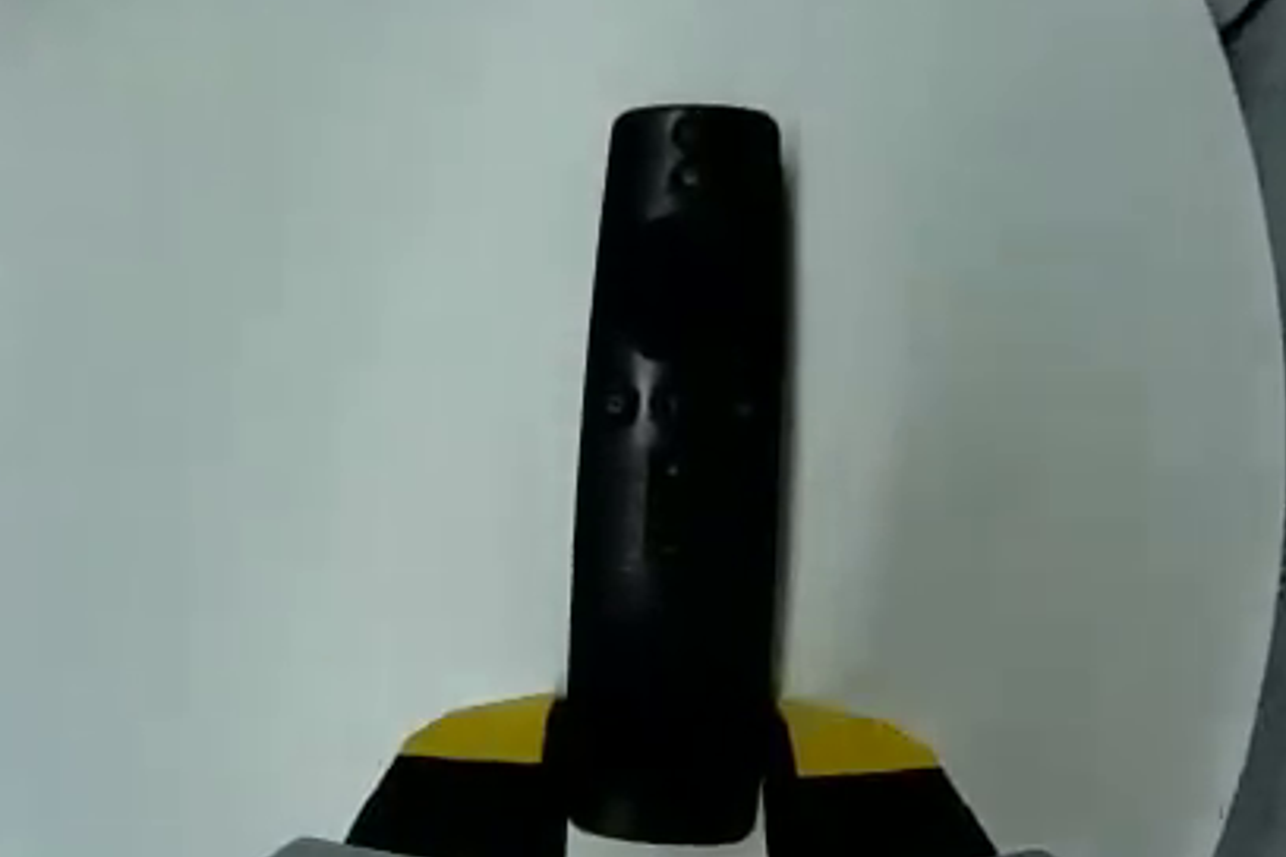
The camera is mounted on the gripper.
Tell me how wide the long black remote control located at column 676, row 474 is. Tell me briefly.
Around 3.7 centimeters across.
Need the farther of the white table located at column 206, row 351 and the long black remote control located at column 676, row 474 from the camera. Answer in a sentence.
The more distant is the white table.
